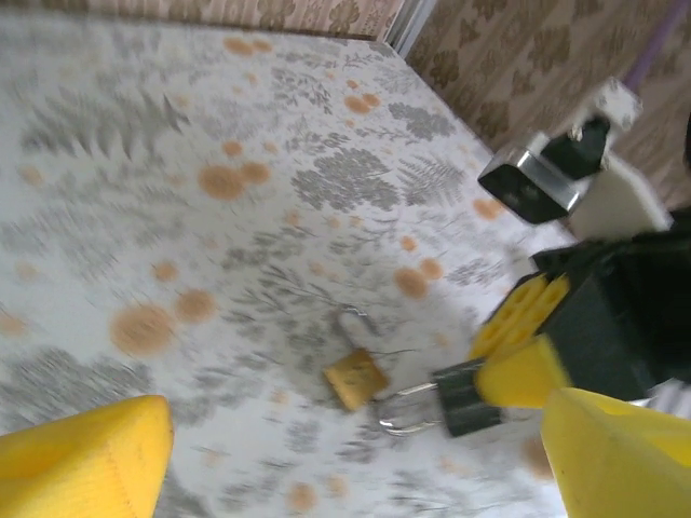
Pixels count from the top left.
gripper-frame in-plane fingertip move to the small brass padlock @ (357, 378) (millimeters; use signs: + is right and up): 4, -159
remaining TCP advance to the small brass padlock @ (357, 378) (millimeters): 191
